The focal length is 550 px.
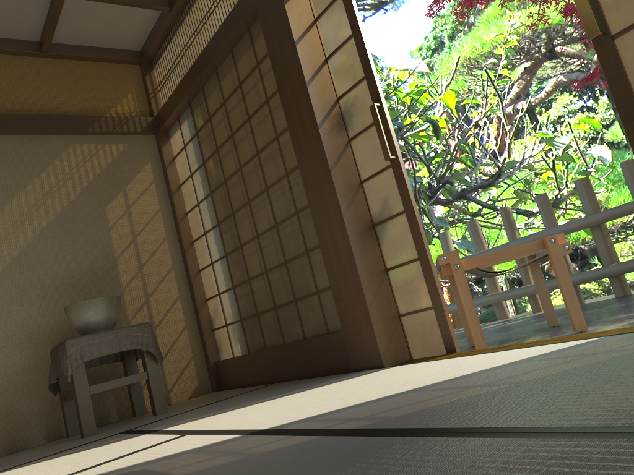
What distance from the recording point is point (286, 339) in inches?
142

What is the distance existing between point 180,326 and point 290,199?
5.47ft

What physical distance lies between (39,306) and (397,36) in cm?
728

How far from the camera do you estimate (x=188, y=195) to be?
4.56 metres

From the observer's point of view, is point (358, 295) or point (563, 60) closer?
point (358, 295)

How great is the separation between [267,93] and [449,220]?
226 inches

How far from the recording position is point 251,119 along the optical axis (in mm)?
3641

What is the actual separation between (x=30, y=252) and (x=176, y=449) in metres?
2.70

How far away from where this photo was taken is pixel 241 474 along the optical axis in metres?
1.22

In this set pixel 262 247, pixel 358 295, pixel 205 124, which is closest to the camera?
pixel 358 295

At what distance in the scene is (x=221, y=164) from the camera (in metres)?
4.04

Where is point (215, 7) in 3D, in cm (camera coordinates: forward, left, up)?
(385, 71, 161)

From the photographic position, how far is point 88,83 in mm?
4540

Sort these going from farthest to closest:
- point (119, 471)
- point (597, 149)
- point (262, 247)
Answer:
point (597, 149)
point (262, 247)
point (119, 471)

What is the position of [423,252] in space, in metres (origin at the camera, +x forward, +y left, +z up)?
(2.70, -0.52, -0.07)

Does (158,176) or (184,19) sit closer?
(184,19)

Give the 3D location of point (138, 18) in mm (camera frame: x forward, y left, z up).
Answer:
(4376, 1419, 1749)

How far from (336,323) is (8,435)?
2.28m

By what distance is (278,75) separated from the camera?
3176 mm

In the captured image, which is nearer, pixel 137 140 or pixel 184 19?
pixel 184 19

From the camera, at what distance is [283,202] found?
11.3ft

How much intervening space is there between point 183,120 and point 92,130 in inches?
28.1

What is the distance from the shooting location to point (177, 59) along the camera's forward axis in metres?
4.43
